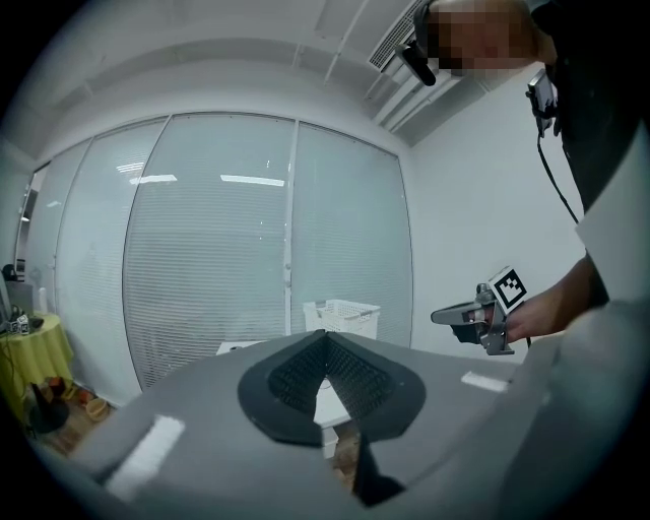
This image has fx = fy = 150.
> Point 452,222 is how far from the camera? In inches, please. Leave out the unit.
41.2
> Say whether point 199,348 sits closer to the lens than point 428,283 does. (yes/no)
Yes
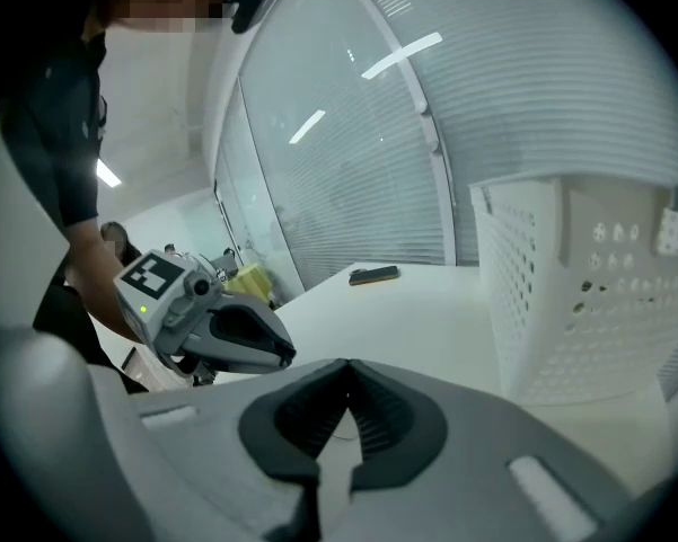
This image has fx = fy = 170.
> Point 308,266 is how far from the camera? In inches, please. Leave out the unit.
47.7
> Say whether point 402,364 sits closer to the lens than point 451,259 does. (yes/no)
Yes
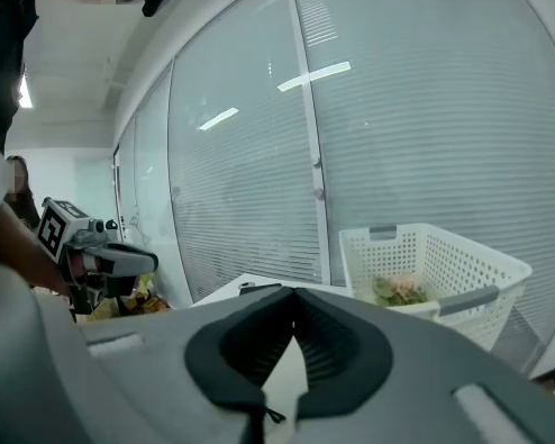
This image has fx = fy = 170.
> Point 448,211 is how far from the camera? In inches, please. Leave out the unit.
14.0
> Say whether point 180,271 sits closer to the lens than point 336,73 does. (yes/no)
No
